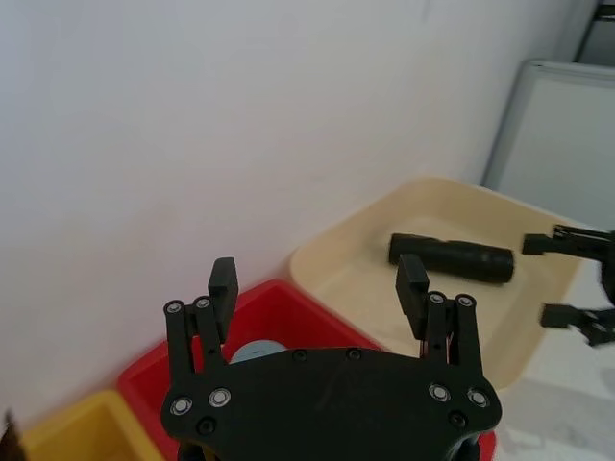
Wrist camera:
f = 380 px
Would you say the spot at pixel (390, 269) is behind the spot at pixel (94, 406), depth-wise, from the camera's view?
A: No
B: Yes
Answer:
B
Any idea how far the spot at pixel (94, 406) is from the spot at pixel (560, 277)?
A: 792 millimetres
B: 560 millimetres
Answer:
B
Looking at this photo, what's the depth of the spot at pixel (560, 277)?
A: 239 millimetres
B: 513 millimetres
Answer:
B
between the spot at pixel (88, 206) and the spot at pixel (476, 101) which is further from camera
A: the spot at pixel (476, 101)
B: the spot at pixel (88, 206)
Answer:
A
